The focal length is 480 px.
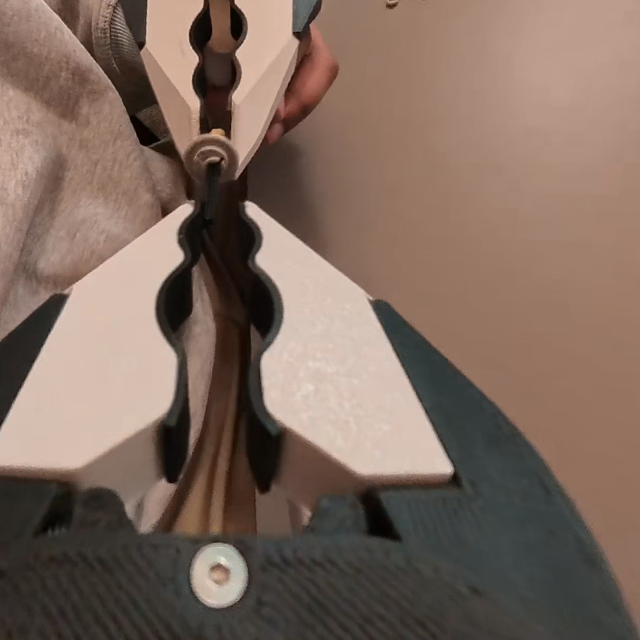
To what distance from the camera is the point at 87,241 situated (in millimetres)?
237

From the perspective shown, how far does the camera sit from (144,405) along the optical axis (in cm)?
7.1

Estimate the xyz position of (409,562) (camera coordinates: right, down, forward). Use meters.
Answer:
(0.008, 0.025, 0.059)

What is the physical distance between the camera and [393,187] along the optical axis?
0.946 feet

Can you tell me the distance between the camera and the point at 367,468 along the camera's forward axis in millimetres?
71

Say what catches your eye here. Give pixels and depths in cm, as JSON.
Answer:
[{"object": "grey disc", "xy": [212, 155], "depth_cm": 14.7}, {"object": "thin black axle", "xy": [212, 190], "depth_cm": 14.3}]

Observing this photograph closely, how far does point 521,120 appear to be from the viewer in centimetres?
27.8

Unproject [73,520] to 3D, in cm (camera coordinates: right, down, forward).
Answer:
(-3.1, 2.5, 5.9)

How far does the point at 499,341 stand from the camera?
259mm

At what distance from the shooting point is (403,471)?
7.2 cm

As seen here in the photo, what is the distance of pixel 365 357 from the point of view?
8.6 cm
